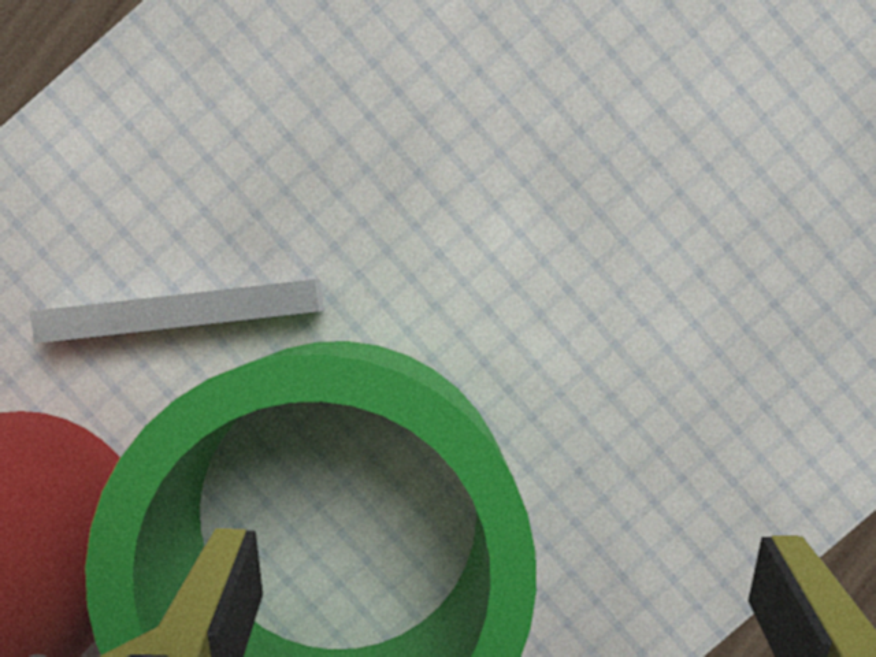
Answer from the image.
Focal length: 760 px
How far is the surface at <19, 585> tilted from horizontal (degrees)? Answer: 90
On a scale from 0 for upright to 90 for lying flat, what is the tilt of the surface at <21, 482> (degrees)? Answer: 0
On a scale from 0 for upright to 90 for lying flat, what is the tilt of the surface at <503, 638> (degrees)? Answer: 90
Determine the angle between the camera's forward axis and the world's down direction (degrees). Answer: 3
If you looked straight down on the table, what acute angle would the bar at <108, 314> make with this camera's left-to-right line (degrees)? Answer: 6
